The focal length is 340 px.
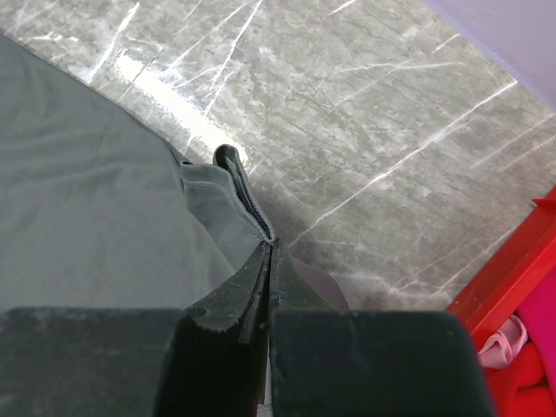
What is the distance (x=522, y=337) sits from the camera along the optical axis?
0.760ft

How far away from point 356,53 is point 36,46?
0.295m

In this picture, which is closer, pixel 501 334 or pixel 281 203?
pixel 501 334

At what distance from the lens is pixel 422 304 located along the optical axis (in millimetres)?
315

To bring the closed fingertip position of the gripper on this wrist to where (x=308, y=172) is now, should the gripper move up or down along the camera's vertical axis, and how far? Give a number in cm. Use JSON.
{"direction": "up", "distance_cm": 5.0}

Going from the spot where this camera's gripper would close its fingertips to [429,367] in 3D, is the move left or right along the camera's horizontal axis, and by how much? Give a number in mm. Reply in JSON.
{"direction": "right", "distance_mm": 18}

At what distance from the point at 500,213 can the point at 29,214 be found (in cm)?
43.8

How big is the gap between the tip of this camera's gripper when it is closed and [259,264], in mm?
36

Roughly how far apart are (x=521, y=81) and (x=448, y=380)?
0.370 meters

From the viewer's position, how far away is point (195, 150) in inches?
12.34

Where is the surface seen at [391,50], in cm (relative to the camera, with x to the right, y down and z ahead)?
(9.8, -14.3, 31.1)

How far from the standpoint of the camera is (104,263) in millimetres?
315

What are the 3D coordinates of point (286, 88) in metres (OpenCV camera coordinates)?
(0.002, -0.108, 0.312)

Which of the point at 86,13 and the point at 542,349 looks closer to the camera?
the point at 542,349

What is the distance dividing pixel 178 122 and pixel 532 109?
0.326 m

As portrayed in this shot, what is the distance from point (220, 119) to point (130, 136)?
0.084m

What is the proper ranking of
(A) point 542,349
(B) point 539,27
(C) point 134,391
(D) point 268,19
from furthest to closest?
(D) point 268,19
(B) point 539,27
(A) point 542,349
(C) point 134,391

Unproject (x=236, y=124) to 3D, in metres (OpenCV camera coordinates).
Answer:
(-0.044, -0.075, 0.313)

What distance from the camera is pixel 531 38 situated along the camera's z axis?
273mm

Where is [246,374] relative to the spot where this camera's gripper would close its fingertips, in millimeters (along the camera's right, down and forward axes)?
(-1, 11, -90)

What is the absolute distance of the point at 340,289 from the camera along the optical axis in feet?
1.033

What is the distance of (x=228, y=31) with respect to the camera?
312 mm

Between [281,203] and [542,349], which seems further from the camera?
[281,203]

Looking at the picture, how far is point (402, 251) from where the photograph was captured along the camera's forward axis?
12.37 inches

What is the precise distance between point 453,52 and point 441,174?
4.41 inches

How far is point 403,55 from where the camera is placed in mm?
311

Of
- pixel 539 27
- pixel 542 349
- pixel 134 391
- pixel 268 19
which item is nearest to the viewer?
pixel 134 391
